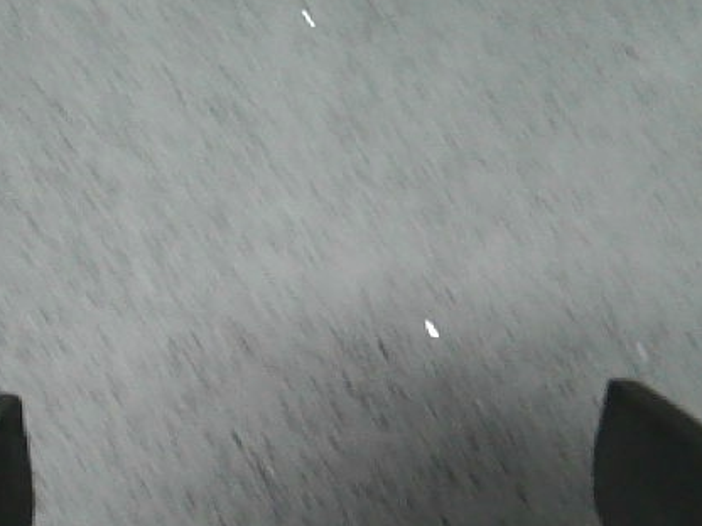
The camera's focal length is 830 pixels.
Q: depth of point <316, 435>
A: Roughly 286 mm.
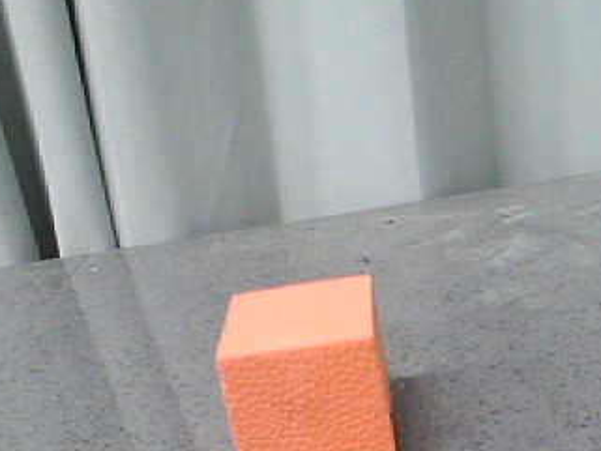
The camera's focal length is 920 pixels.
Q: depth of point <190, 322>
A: Roughly 534 mm.
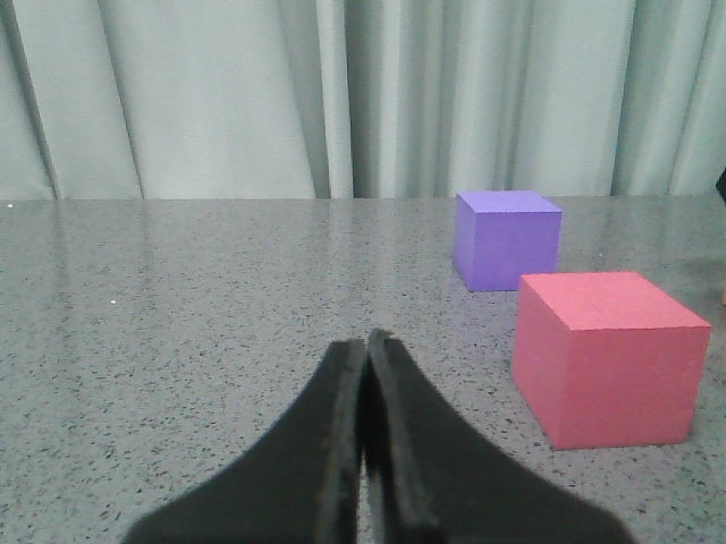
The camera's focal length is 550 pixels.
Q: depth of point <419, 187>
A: Roughly 698 mm.
